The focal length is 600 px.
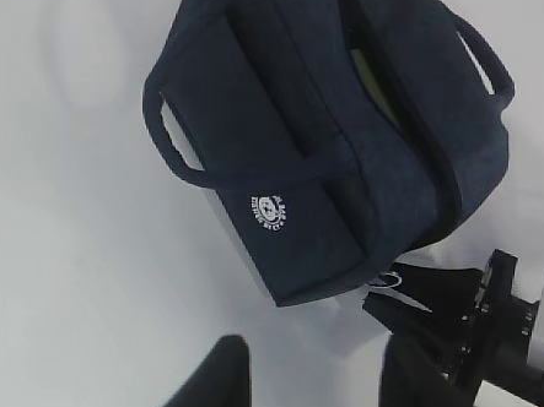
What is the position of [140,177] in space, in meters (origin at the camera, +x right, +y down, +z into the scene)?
(-0.108, -0.022, 0.506)

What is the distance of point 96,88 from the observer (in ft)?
1.70

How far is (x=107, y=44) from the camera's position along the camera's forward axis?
1.739 ft

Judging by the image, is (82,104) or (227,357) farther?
(82,104)

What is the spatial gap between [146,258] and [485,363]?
26.9 cm

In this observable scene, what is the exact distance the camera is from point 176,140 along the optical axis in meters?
0.52

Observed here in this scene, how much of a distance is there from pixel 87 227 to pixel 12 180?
65mm

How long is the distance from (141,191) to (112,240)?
1.84 inches

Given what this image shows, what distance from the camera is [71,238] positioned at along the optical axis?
478 millimetres

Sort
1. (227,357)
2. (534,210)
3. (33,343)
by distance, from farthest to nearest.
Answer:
1. (534,210)
2. (33,343)
3. (227,357)

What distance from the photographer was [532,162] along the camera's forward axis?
62.0 centimetres

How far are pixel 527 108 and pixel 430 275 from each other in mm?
306

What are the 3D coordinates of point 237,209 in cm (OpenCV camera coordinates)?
(-2.6, 0.4, 46.1)

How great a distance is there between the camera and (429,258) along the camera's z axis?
55.6 centimetres

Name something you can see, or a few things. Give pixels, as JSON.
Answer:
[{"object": "bag", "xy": [330, 129]}]

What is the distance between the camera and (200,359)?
479mm

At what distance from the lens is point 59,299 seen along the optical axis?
464 millimetres

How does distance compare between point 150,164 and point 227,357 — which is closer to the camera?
point 227,357
